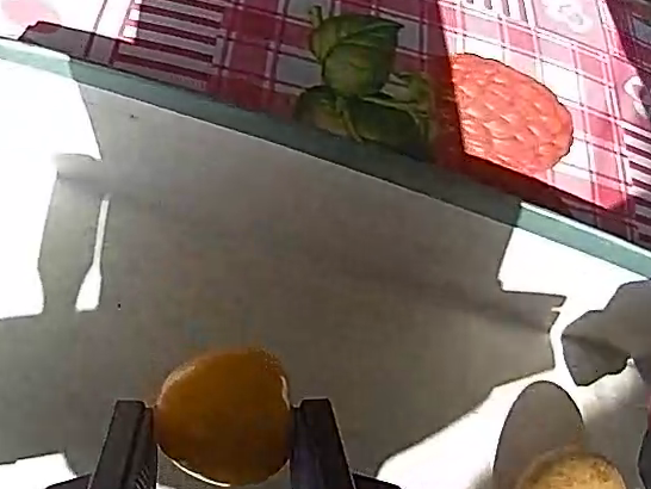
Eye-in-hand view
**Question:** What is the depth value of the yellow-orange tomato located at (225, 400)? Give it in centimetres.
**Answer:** Approximately 11.6 cm.

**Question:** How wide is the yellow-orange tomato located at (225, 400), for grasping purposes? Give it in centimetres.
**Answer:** Approximately 2.2 cm.

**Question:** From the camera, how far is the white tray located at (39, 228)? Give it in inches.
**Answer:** Approximately 6.0 in.

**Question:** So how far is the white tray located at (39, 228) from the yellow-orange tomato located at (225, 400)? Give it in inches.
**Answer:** Approximately 2.4 in.

